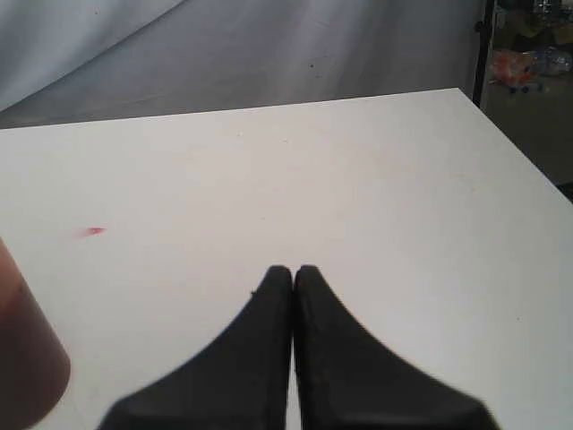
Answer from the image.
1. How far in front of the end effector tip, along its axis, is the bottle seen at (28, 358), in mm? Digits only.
129
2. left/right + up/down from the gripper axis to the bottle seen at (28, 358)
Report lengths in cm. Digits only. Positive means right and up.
(-16.3, -12.0)
